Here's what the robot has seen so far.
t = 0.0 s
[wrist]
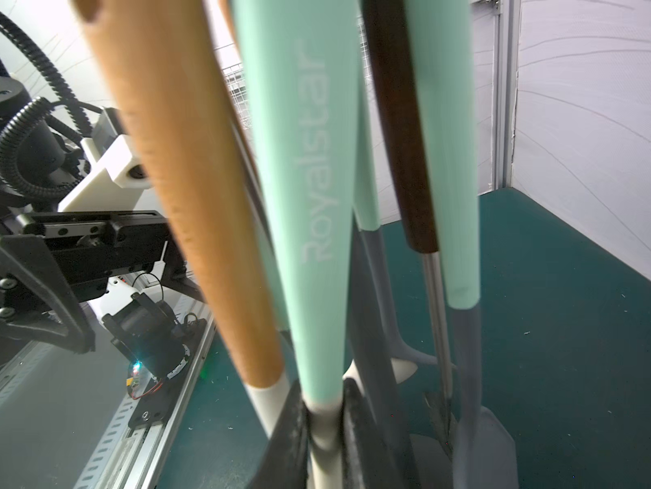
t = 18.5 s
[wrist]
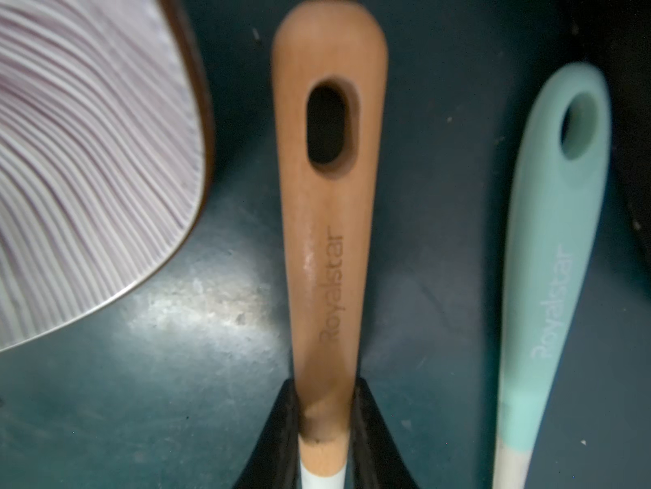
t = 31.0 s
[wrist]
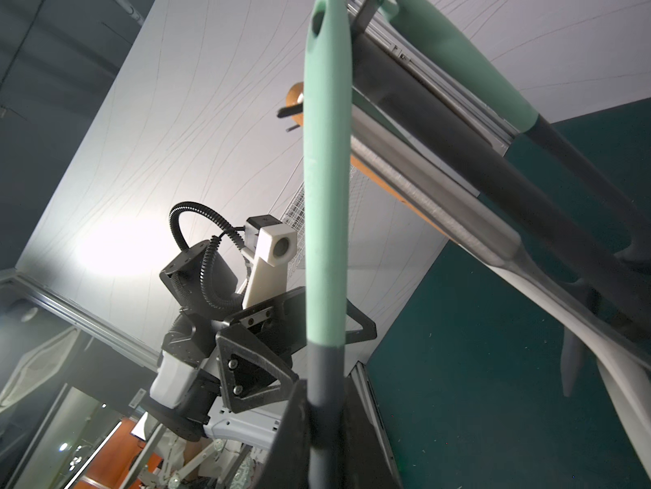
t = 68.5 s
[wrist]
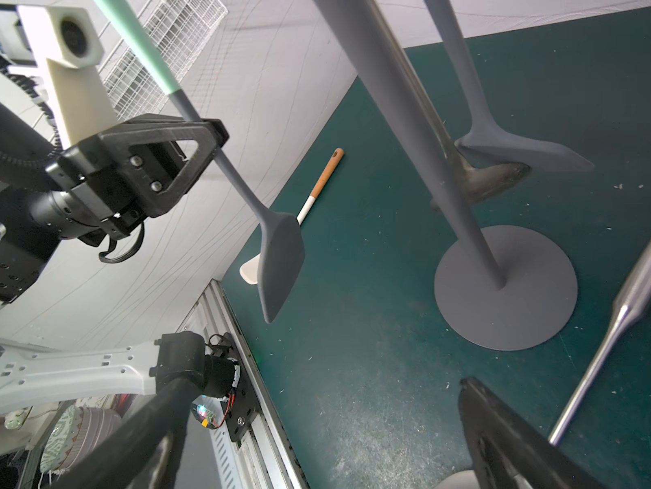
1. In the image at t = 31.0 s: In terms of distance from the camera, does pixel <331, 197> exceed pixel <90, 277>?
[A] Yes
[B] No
[B] No
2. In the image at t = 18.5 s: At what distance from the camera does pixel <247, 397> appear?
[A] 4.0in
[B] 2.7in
[A] 4.0in
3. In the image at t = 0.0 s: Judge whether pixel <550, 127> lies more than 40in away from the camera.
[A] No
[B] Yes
[A] No
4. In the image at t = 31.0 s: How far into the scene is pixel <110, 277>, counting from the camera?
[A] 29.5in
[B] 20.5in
[A] 29.5in
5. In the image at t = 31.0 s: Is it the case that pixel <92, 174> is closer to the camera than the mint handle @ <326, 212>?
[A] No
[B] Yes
[A] No
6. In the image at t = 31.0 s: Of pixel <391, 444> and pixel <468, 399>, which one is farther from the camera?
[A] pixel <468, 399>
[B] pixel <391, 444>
[B] pixel <391, 444>
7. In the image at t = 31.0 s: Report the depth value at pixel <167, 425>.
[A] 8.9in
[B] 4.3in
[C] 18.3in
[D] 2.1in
[C] 18.3in
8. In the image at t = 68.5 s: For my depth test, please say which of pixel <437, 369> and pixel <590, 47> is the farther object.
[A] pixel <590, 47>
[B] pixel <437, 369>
[A] pixel <590, 47>
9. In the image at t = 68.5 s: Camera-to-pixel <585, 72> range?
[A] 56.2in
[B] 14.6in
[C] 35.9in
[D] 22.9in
[B] 14.6in
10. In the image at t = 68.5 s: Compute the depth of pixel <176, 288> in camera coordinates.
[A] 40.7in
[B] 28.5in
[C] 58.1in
[B] 28.5in
